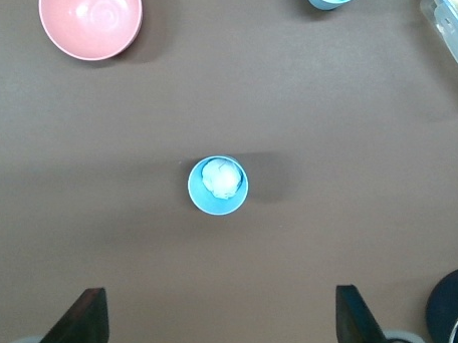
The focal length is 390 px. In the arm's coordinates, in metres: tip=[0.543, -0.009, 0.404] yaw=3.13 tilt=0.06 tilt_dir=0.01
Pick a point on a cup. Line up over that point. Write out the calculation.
Cup: pixel (222, 170)
Going straight down, the gripper lands at: (254, 158)
Offset right in the picture ≈ -0.046 m
Offset up in the picture ≈ -0.017 m
Picture right, in the arm's axes = (cos(yaw), sin(yaw)) = (cos(3.13), sin(3.13)) = (-1.000, 0.012)
Picture up, in the arm's axes = (-sin(yaw), cos(yaw)) = (-0.012, -1.000)
Move = offset right · picture right + offset up · picture up = -0.046 · (-1.000, 0.012) + (-0.017) · (-0.012, -1.000) = (0.046, 0.016) m
New position = tip + move = (0.543, -0.009) + (0.046, 0.016) = (0.589, 0.007) m
Length of the move = √(0.046² + 0.016²) = 0.049 m
Lined up to begin with (within 0.02 m)? 0.049 ≥ 0.02, so no
